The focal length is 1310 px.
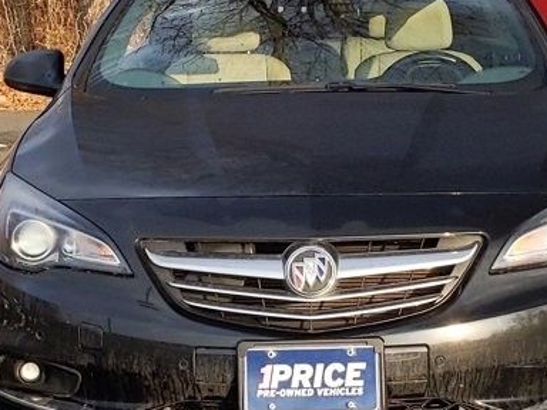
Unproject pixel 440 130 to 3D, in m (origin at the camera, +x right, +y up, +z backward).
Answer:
(0.46, 0.21, -3.64)

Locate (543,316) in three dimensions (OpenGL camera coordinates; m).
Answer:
(0.64, -0.26, -3.09)

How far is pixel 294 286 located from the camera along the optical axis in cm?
308

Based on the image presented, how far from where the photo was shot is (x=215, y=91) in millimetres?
4125

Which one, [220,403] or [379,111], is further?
[379,111]

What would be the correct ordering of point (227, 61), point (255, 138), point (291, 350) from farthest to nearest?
point (227, 61)
point (255, 138)
point (291, 350)

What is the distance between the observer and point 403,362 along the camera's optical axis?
302 cm

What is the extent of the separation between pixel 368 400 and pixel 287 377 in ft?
0.64

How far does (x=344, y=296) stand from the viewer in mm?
3080

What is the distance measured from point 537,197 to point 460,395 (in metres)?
0.55

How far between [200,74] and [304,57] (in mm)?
352

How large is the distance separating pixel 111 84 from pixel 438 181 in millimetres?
1397

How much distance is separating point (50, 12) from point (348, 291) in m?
15.0

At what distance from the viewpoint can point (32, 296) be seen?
3.21 metres

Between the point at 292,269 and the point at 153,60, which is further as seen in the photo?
the point at 153,60

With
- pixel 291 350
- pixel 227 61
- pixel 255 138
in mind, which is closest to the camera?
pixel 291 350

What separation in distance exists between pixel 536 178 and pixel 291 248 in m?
0.68

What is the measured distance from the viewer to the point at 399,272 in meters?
3.09

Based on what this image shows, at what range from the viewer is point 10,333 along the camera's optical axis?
3.23 meters

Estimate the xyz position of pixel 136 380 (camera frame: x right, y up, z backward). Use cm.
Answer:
(-32, -42, -310)

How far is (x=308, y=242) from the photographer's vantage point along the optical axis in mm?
3105

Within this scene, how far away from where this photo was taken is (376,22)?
455 centimetres
